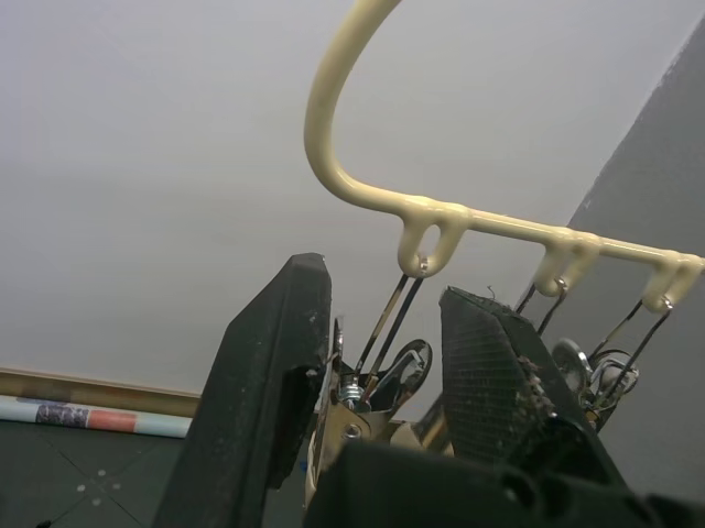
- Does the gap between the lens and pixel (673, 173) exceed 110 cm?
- No
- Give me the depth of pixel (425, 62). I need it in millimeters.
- ~613 mm
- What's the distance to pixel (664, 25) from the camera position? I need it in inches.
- ~25.8 in
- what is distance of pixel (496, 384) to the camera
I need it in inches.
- ~2.9 in
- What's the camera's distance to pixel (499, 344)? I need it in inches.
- ~3.0 in
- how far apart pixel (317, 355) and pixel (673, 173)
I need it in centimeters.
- ~80.1 cm
